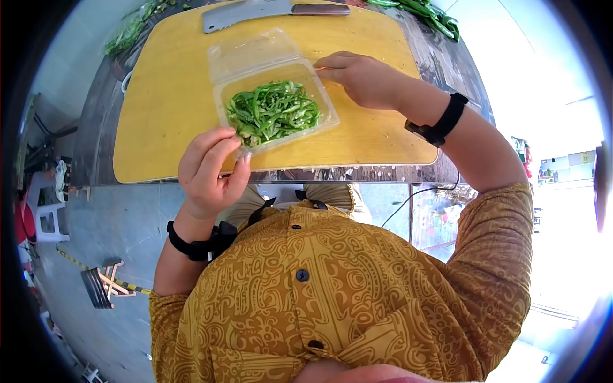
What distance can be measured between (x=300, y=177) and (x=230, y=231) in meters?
0.141

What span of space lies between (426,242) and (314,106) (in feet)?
4.505

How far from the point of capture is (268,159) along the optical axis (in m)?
0.257

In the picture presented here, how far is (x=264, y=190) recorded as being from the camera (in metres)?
0.988

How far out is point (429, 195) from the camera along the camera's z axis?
1.194 metres

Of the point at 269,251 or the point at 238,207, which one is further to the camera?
the point at 238,207

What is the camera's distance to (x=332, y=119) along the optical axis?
0.228 m

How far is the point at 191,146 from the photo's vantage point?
0.577 ft

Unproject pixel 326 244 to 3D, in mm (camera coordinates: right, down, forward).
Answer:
(17, 58, 203)

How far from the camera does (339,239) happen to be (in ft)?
0.675

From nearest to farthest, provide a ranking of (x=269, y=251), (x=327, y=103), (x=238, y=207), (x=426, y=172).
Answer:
1. (x=269, y=251)
2. (x=327, y=103)
3. (x=426, y=172)
4. (x=238, y=207)

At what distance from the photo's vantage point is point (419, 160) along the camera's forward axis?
0.993 feet

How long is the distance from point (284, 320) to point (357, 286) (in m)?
0.075

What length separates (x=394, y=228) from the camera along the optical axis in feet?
3.656

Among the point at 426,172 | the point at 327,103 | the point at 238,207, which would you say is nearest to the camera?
the point at 327,103

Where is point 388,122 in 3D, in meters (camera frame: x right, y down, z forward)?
(0.130, -0.115, 0.294)

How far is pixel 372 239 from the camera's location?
0.199 m

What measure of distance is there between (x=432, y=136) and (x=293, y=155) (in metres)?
0.189

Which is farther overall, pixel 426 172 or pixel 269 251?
pixel 426 172

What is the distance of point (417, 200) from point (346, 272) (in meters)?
1.201

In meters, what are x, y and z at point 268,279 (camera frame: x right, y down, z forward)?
(-0.042, 0.089, 0.180)

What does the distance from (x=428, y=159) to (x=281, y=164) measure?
26.1cm
